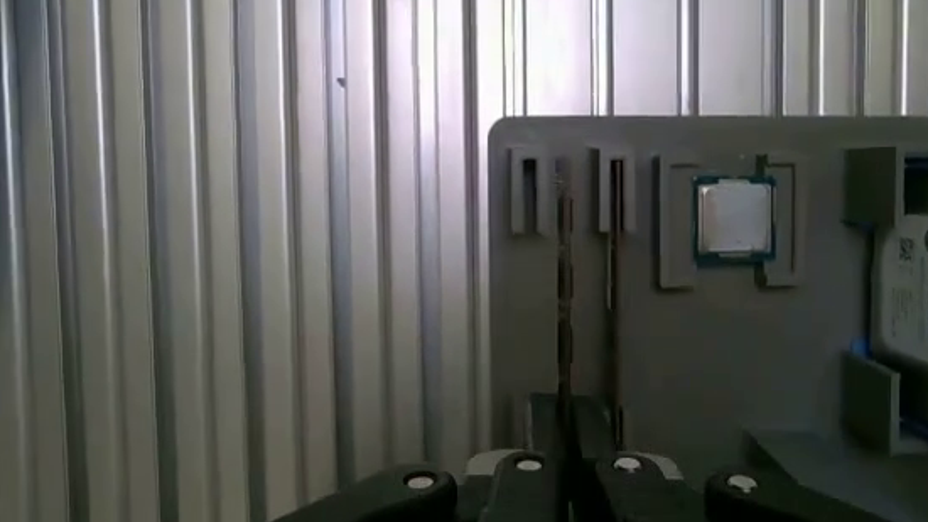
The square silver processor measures 33 mm across.
